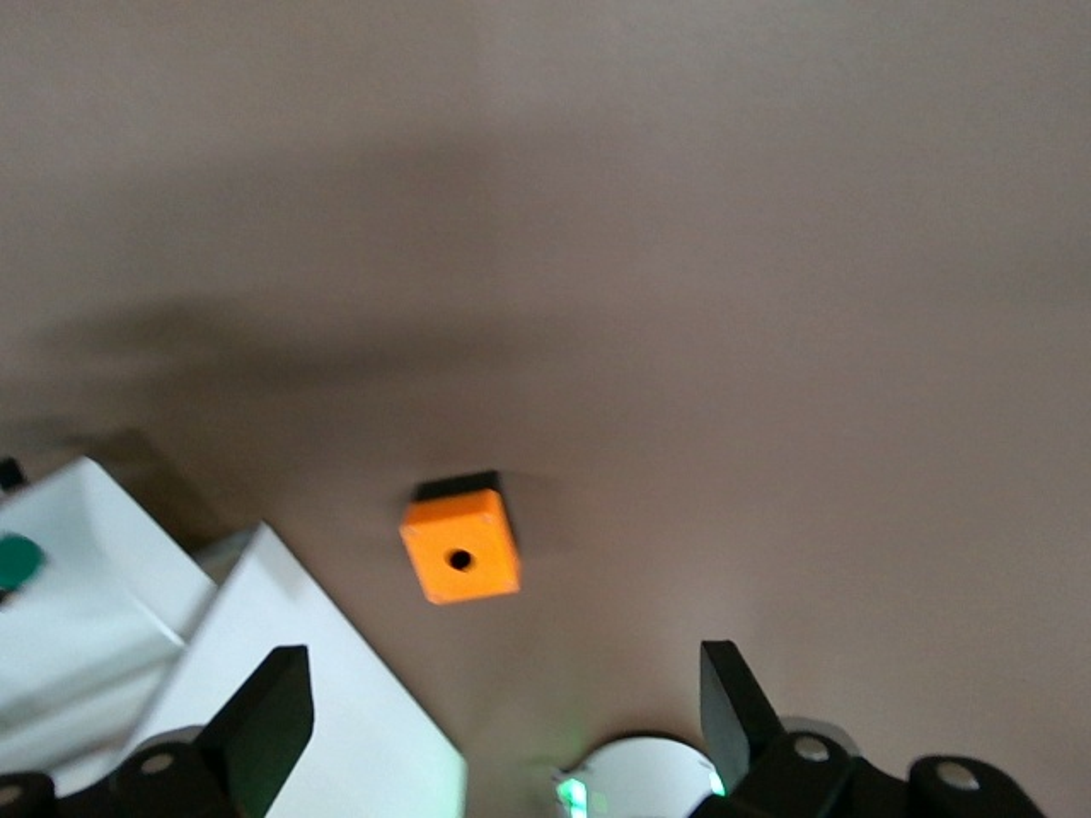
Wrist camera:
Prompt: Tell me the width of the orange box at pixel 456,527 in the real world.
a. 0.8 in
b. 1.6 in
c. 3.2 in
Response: c

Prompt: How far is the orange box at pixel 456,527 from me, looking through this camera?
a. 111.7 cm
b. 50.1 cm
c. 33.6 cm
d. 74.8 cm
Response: b

